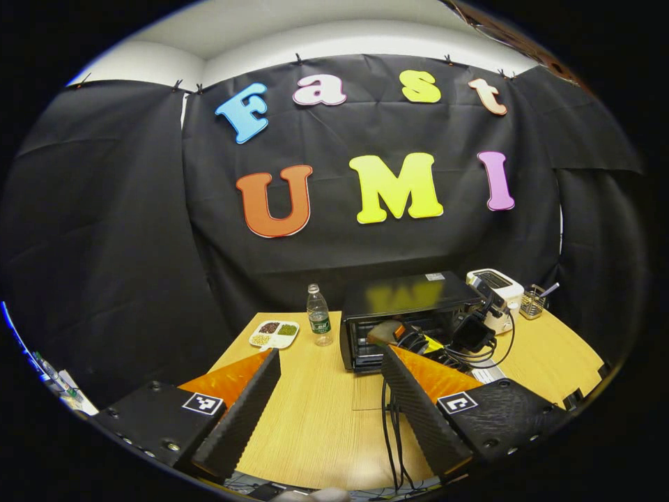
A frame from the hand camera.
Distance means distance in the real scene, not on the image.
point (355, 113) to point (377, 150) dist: 20.6 cm
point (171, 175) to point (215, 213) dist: 27.0 cm
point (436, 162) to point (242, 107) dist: 86.4 cm
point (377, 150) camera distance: 76.7 cm
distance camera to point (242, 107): 71.4 cm
